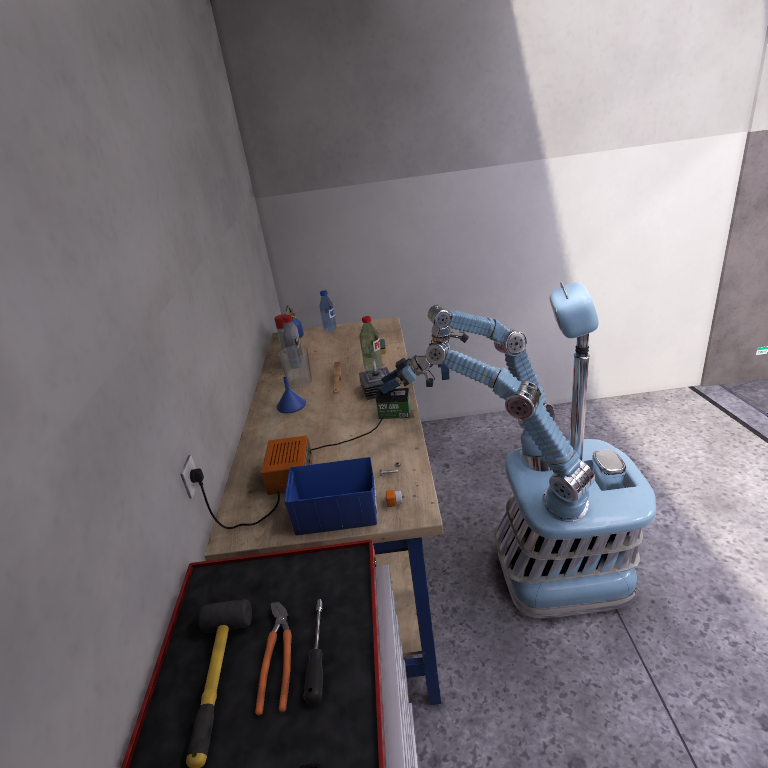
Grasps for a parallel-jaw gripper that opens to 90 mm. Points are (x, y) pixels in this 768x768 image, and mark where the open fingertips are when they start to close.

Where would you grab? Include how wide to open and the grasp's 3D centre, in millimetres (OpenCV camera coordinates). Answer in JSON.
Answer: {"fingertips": [[302, 680], [328, 677]], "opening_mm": 51, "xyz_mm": [-132, 569, 1051]}

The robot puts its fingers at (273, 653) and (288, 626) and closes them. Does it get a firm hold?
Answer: No

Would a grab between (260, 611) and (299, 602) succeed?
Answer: No

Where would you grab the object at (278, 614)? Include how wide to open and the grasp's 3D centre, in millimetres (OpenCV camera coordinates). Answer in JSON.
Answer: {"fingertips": [[261, 656], [296, 652]], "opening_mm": 73, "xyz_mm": [-214, 552, 1111]}

